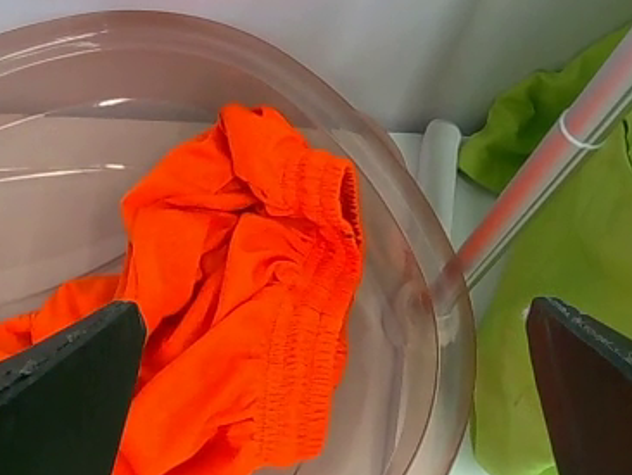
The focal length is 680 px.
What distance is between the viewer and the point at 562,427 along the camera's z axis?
128 millimetres

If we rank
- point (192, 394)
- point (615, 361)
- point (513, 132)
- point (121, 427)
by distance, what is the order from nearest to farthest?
point (615, 361) → point (121, 427) → point (192, 394) → point (513, 132)

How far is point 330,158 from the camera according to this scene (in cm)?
47.1

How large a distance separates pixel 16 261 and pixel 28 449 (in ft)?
1.453

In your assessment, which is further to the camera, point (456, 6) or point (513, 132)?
point (513, 132)

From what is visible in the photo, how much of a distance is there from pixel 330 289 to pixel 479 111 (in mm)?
231

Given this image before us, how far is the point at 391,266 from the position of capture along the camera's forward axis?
1.706 ft

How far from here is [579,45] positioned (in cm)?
52.5

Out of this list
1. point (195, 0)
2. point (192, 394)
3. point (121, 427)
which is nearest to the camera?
point (121, 427)

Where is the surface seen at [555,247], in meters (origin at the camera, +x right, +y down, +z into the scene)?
(0.148, 0.006, 0.412)

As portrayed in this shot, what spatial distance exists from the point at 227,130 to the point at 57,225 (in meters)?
0.149

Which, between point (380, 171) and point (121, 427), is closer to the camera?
point (121, 427)

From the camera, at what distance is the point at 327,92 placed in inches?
19.28

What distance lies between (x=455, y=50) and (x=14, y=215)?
36.1 cm

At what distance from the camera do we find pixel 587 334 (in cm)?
11.7

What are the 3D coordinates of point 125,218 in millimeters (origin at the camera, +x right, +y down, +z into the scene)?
(-131, -14, 467)

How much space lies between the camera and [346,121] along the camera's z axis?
48.2 cm

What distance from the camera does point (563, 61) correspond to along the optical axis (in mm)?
539

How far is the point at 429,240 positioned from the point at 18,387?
37.0 cm

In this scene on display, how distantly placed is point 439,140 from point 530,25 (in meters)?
0.125

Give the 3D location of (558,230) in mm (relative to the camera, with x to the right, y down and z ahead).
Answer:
(149, -5, 409)

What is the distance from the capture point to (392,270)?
52.0 centimetres

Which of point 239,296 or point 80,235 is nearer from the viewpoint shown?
point 239,296
